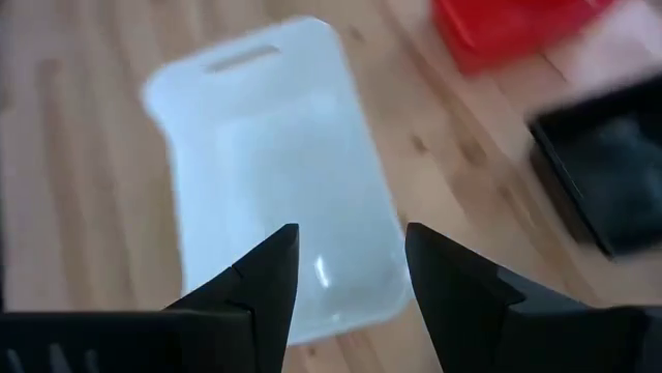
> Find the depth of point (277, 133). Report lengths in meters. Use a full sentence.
From the lens, point (277, 133) is about 0.308 m away.
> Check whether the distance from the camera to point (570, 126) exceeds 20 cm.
yes
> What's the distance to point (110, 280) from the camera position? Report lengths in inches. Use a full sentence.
The camera is separated from point (110, 280) by 13.0 in.
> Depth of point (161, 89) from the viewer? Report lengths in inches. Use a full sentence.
The camera sees point (161, 89) at a depth of 9.6 in.
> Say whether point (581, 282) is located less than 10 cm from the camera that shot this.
no
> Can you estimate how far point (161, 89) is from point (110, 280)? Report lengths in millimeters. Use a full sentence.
As the crow flies, point (110, 280) to point (161, 89) is 208 mm.
